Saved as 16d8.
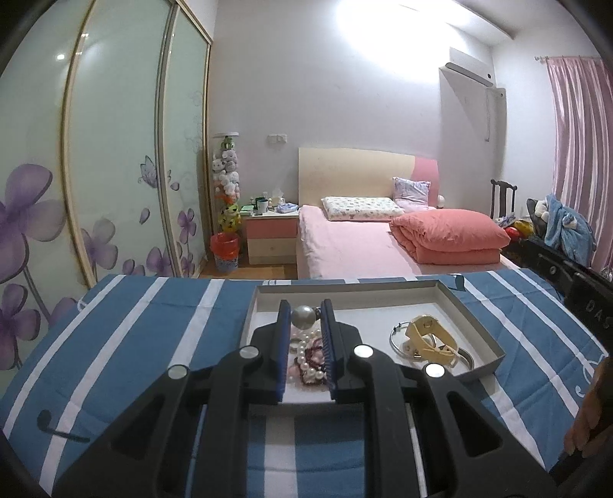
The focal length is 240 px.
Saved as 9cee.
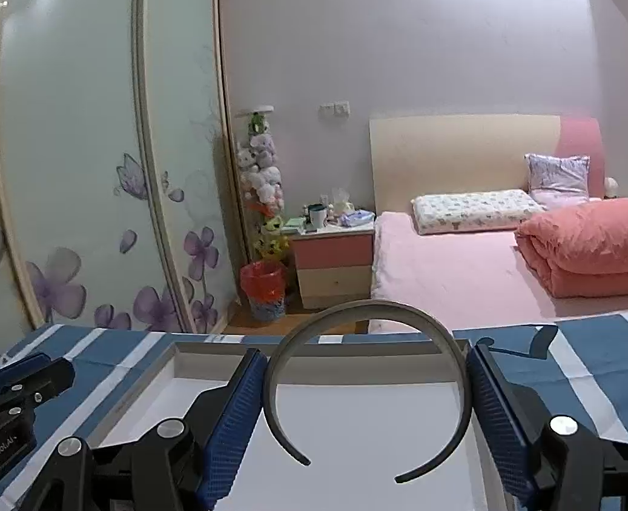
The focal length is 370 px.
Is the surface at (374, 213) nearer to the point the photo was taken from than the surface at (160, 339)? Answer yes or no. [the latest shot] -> no
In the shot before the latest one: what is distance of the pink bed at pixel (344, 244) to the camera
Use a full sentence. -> The pink bed at pixel (344, 244) appears at a camera distance of 1.4 m.
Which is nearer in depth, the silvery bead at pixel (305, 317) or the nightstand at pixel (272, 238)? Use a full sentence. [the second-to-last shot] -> Comparing how far the silvery bead at pixel (305, 317) and the nightstand at pixel (272, 238) are from the camera, the nearer is the silvery bead.
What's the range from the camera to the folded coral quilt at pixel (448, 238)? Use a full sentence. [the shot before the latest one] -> The camera sees the folded coral quilt at pixel (448, 238) at a depth of 1.1 m.
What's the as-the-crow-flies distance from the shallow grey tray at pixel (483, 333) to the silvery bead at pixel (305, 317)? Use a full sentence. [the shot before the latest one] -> A straight line from the shallow grey tray at pixel (483, 333) to the silvery bead at pixel (305, 317) would be 0.3 m long.
